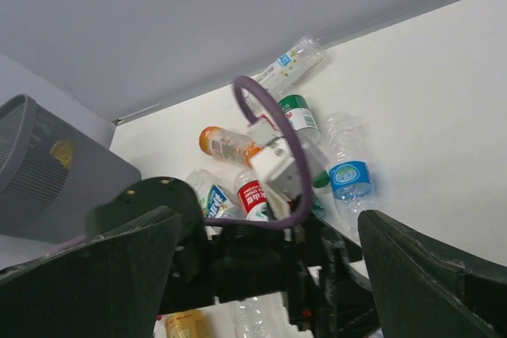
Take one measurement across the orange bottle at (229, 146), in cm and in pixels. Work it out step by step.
Actual size ≈ 5.7 cm
Edge pixels: (225, 159), (234, 132)
Size in the image = sqrt((234 - 225)^2 + (159 - 132)^2) = 28 px
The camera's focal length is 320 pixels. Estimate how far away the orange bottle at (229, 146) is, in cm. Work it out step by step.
Depth = focal length * actual size / size in the image = 320 * 5.7 / 28 = 65.1 cm
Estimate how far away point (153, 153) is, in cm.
84.0
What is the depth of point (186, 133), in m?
0.809
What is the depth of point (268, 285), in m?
0.242
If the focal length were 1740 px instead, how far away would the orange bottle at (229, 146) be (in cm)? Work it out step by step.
Depth = focal length * actual size / size in the image = 1740 * 5.7 / 28 = 354.2 cm
